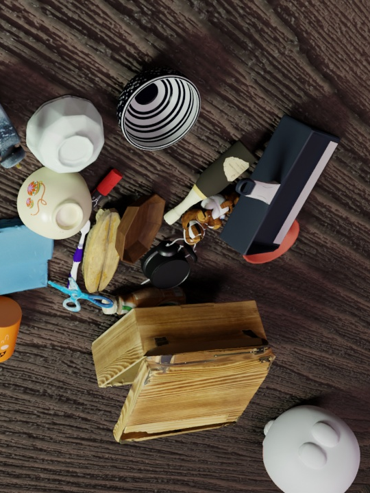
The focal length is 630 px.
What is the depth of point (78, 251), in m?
1.105
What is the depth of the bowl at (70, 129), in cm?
91.0
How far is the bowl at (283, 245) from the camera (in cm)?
122.7
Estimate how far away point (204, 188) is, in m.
1.050
